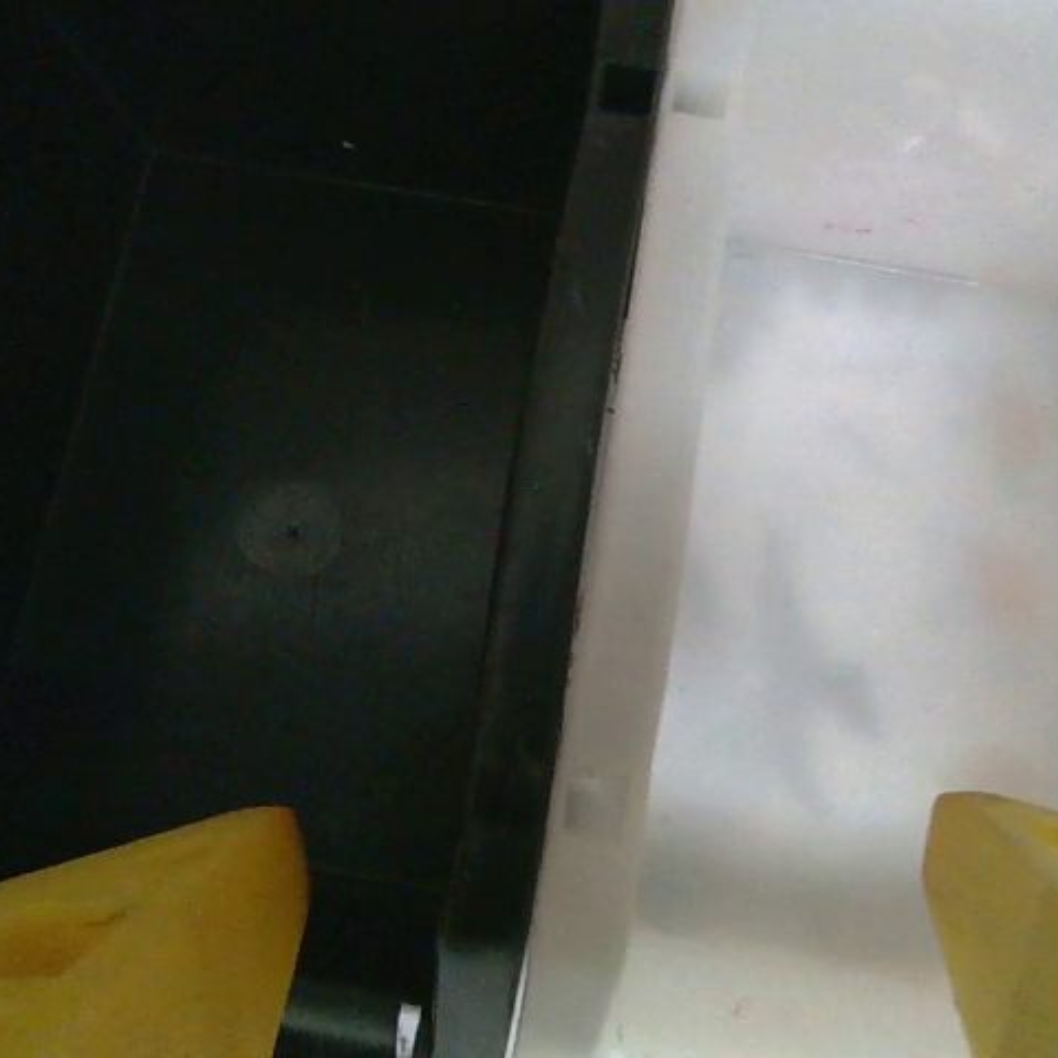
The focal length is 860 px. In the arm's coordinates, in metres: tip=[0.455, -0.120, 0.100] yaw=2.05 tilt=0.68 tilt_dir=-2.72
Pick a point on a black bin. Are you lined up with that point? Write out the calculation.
Black bin: pixel (283, 530)
Going straight down, the gripper lands at: (614, 843)
Offset right in the image ≈ -0.064 m
Offset up in the image ≈ 0.053 m
Image right, in the arm's axes = (cos(yaw), sin(yaw)) = (cos(2.05), sin(2.05)) = (-0.461, 0.887)
Image up, in the arm's axes = (-sin(yaw), cos(yaw)) = (-0.887, -0.461)
Move = offset right × image right + offset up × image up = -0.064 × (-0.461, 0.887) + 0.053 × (-0.887, -0.461) = (-0.018, -0.081) m
New position = tip + move = (0.455, -0.120) + (-0.018, -0.081) = (0.437, -0.201) m
Length of the move = √((-0.018)² + (-0.081)²) = 0.083 m
Lined up (within 0.02 m)? 0.083 ≥ 0.02, so no
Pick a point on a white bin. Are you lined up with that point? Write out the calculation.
White bin: pixel (900, 530)
Going straight down, the gripper lands at: (614, 843)
Offset right in the image ≈ 0.066 m
Offset up in the image ≈ 0.053 m
Image right, in the arm's axes = (cos(yaw), sin(yaw)) = (cos(2.05), sin(2.05)) = (-0.461, 0.887)
Image up, in the arm's axes = (-sin(yaw), cos(yaw)) = (-0.887, -0.461)
Move = offset right × image right + offset up × image up = 0.066 × (-0.461, 0.887) + 0.053 × (-0.887, -0.461) = (-0.077, 0.034) m
New position = tip + move = (0.455, -0.120) + (-0.077, 0.034) = (0.378, -0.086) m
Length of the move = √((-0.077)² + 0.034²) = 0.084 m
Lined up (within 0.02 m)? 0.084 ≥ 0.02, so no
